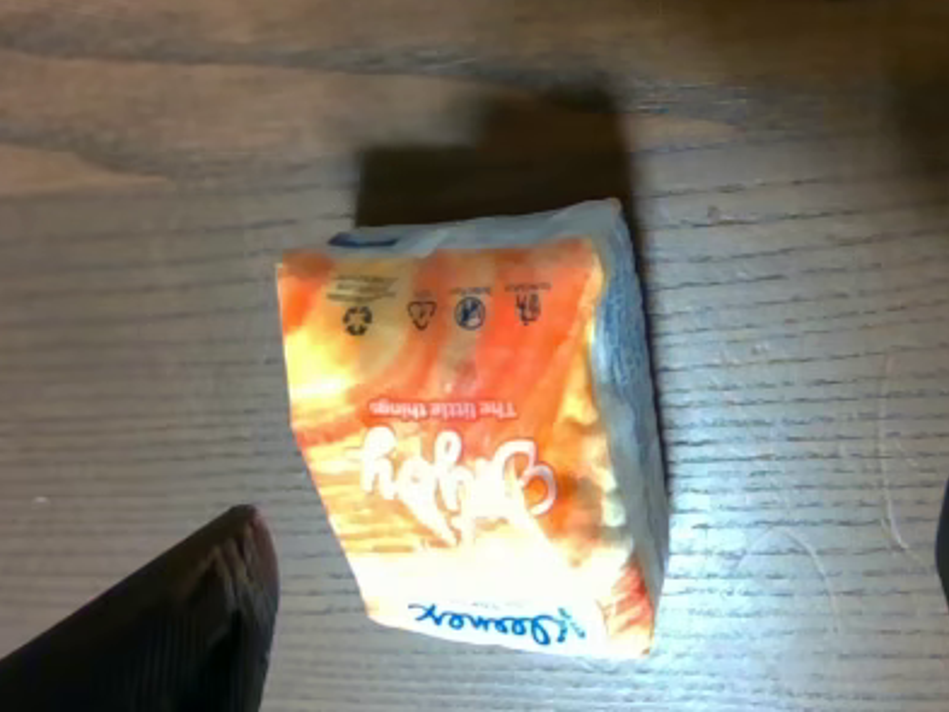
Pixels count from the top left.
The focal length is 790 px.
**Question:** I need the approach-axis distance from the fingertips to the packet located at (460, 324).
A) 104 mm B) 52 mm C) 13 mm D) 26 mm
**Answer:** D) 26 mm

